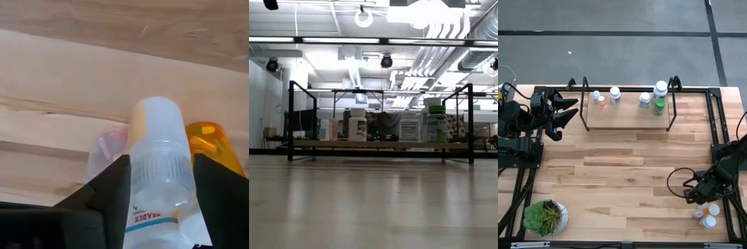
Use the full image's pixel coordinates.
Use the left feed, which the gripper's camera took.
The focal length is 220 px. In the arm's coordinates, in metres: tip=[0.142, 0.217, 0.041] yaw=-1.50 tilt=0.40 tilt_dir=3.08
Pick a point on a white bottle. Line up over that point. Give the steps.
White bottle: at (156, 162)
Spot straight below the gripper: (166, 162)
Offset right in the image ≈ -0.005 m
Offset up in the image ≈ 0.003 m
Image right, in the arm's axes = (cos(yaw), sin(yaw)) = (cos(-1.50), sin(-1.50)) = (0.071, -0.997)
Image up, in the arm's axes = (-sin(yaw), cos(yaw)) = (0.997, 0.071)
Move = offset right × image right + offset up × image up = -0.005 × (0.071, -0.997) + 0.003 × (0.997, 0.071) = (0.003, 0.005) m
Goal = tip + move = (0.142, 0.217) + (0.003, 0.005) = (0.145, 0.222) m
Distance to move = √(0.003² + 0.005²) = 0.006 m
Lined up before the move (within 0.02 m)? 0.006 < 0.02, so yes
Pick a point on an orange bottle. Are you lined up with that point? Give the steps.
Orange bottle: at (212, 141)
Spot straight below the gripper: (166, 162)
Offset right in the image ≈ 0.032 m
Offset up in the image ≈ -0.019 m (as if seen from straight overhead; perspective puts the point's pixel above the landing spot)
Image right, in the arm's axes = (cos(yaw), sin(yaw)) = (cos(-1.50), sin(-1.50)) = (0.071, -0.997)
Image up, in the arm's axes = (-sin(yaw), cos(yaw)) = (0.997, 0.071)
Move = offset right × image right + offset up × image up = 0.032 × (0.071, -0.997) + (-0.019) × (0.997, 0.071) = (-0.017, -0.033) m
Goal = tip + move = (0.142, 0.217) + (-0.017, -0.033) = (0.125, 0.184) m
Distance to move = √((-0.017)² + (-0.033)²) = 0.037 m
Lined up (within 0.02 m)? 0.037 ≥ 0.02, so no
